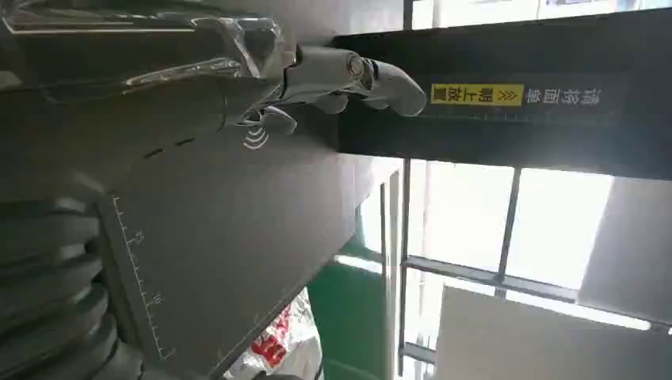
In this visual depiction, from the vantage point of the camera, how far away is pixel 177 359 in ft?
0.821

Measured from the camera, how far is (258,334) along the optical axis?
1.171ft
